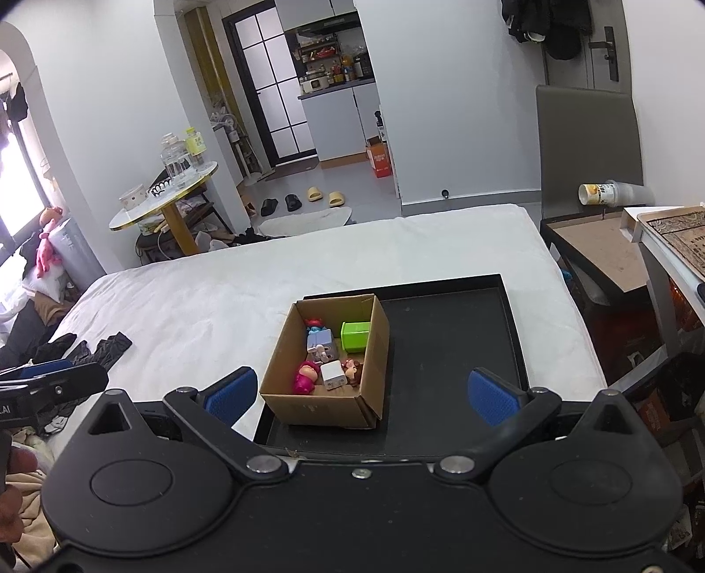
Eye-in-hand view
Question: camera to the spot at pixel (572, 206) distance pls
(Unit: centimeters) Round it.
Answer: 86 centimeters

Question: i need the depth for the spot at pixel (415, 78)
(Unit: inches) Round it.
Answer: 59 inches

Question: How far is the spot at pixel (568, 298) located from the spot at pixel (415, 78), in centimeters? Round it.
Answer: 151 centimeters

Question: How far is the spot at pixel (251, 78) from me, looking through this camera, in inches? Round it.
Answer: 119 inches

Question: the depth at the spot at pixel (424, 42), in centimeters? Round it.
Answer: 135 centimeters

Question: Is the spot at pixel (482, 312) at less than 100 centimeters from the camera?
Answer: Yes

